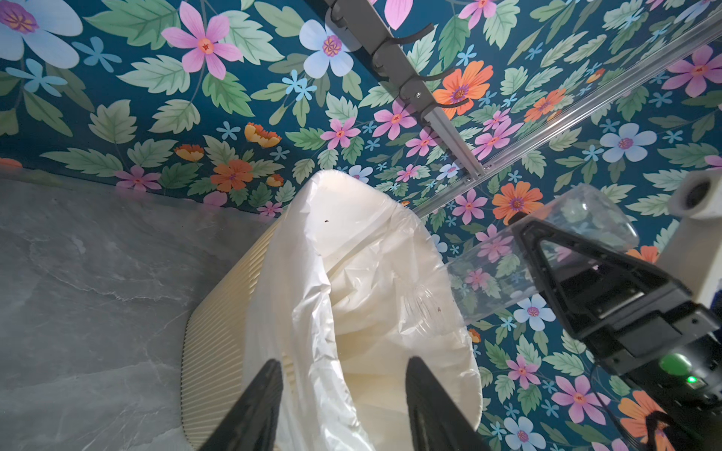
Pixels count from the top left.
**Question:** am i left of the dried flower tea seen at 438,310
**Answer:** Yes

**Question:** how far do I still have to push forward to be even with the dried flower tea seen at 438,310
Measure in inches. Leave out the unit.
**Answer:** 7.5

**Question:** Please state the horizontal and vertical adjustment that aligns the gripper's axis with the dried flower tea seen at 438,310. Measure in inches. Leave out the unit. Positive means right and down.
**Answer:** (4.7, 6.2)

